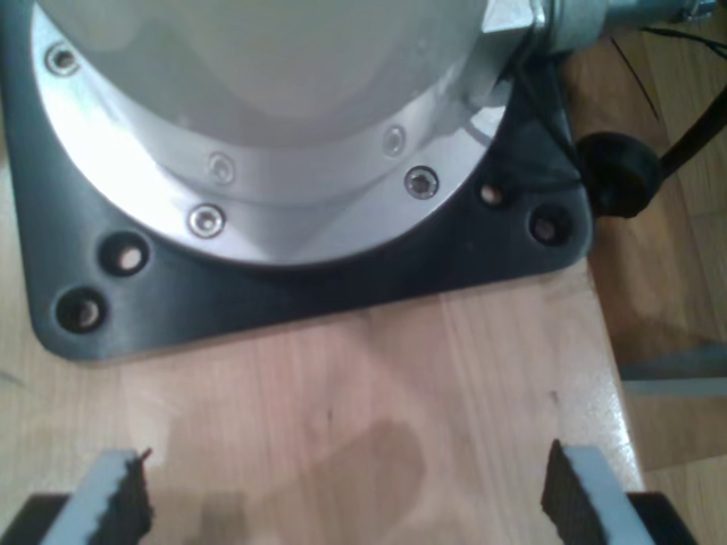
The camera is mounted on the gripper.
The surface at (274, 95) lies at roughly 12 centimetres from the camera.
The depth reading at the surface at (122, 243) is 18 centimetres.
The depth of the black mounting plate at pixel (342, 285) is 18 centimetres.
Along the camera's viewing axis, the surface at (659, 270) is 100 centimetres out.
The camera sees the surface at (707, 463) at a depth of 97 centimetres.
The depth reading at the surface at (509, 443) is 18 centimetres.
